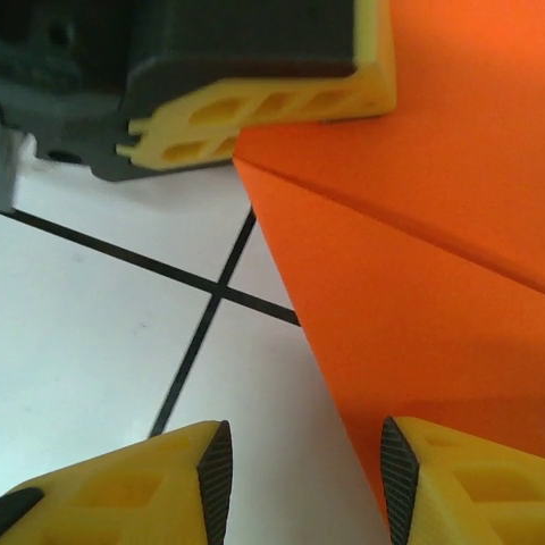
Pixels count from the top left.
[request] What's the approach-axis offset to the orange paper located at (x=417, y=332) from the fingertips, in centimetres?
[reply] 3.5cm
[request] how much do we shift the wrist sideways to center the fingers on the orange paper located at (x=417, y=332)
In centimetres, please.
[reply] 3.1cm right
